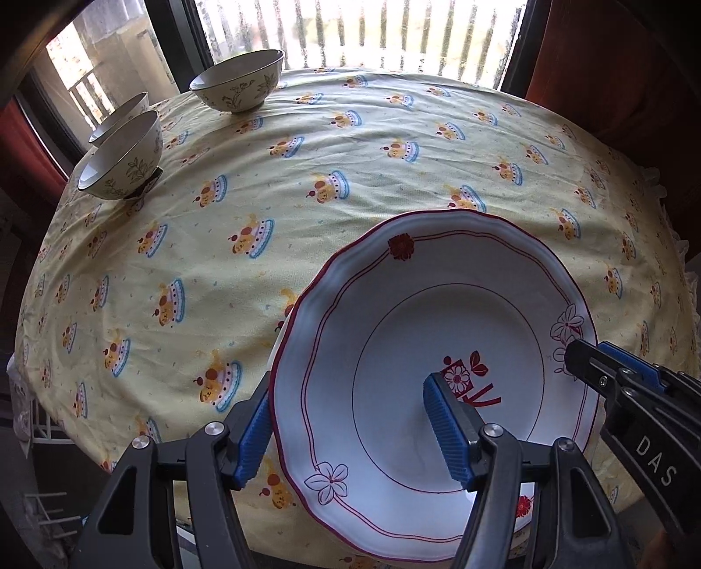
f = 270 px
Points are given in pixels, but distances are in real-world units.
Q1. If I drew a straight line from point column 474, row 118 to point column 200, row 142, how long would it be? Reply in plain English.
A1. Looks like 13.6 in.

Q2. How far away from the viewer does point column 365, row 501 sit? Reply in plain English.
A2. Approximately 3.5 in.

Q3. In this photo, does point column 277, row 494 lie less than 9.6 in from the point the shot was taken from? Return a boolean.
A3. true

Q4. Determine whether point column 200, row 142 is located at a distance greater than 4.5 in from the camera. Return a boolean.
A4. true

Q5. How far off is point column 138, row 242 from whoever took this picture? Reply in plain English.
A5. 7.9 in.

Q6. Could you estimate how far point column 468, row 216 is from the camera? Reply in plain English.
A6. I'd estimate 4.8 in.

Q7. ok so point column 368, row 373 and point column 474, row 118, which one is further away from the camera in this shot
Reply in plain English.
A7. Point column 474, row 118.

Q8. For the log: distance between point column 468, row 216 and point column 277, row 494? Reply in plain English.
A8. ~7.8 in

